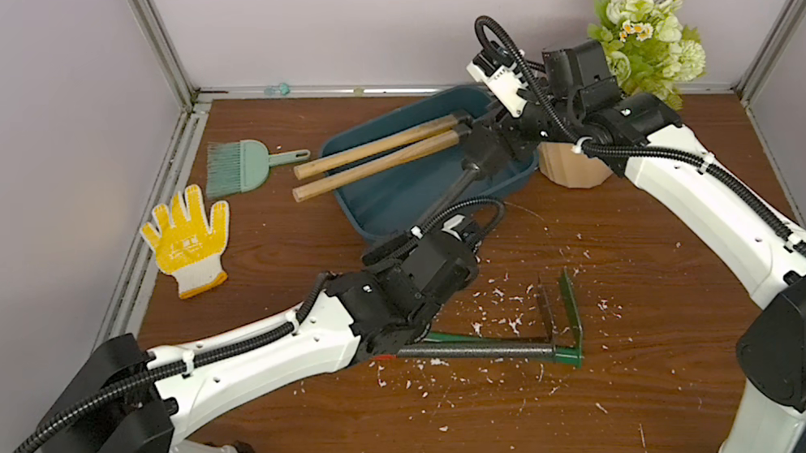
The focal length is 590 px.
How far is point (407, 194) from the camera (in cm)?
110.5
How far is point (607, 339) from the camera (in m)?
0.898
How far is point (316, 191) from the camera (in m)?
0.964
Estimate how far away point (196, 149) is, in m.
1.155
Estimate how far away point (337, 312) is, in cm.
56.1
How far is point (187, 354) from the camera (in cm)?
45.2
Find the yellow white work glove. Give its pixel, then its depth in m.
(190, 248), 1.001 m
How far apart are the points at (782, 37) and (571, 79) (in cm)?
71.5
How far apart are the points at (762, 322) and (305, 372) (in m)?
0.394
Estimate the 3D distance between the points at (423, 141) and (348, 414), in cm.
47.4
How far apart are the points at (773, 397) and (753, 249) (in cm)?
13.4
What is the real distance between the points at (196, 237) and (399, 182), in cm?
37.2
